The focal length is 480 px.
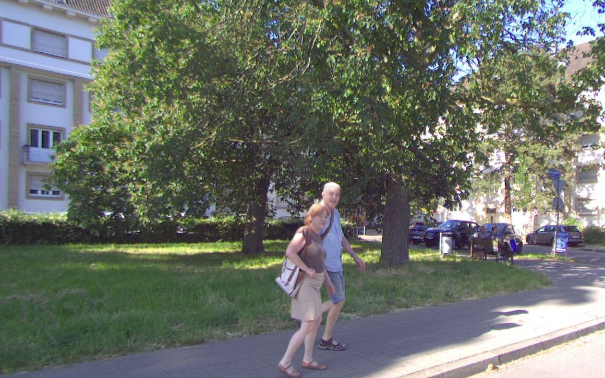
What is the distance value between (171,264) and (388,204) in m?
5.89

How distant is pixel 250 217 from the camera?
17500 mm

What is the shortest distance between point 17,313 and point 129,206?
7080 mm

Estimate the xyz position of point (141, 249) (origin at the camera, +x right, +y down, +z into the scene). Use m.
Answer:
(-6.03, 2.23, 18.61)

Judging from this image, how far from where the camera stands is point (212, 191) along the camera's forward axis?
67.5 feet

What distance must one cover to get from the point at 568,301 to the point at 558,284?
2180mm

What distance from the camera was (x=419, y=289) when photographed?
8606 mm

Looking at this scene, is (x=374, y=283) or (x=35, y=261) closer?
(x=374, y=283)

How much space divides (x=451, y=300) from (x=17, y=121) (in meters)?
33.3

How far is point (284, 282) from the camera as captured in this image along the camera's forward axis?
4273mm

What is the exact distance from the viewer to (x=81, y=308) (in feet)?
21.5

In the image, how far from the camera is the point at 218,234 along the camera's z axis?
24.2 meters

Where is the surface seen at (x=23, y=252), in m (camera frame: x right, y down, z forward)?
(-8.49, 1.90, 15.39)

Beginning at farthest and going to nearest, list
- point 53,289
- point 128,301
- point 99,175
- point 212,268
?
point 99,175
point 212,268
point 53,289
point 128,301

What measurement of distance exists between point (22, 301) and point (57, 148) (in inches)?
268

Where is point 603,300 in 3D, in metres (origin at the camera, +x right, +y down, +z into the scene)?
(5.51, 1.95, 8.13)

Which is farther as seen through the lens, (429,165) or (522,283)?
(429,165)

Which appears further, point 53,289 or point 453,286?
point 453,286

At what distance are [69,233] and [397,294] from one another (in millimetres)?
15872

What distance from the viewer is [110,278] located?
9.01 m

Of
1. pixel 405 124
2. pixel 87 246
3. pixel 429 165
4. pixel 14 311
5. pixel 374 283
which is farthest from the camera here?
pixel 87 246

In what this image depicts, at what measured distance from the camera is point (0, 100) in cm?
3305

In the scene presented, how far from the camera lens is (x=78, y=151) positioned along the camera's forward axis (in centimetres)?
1284
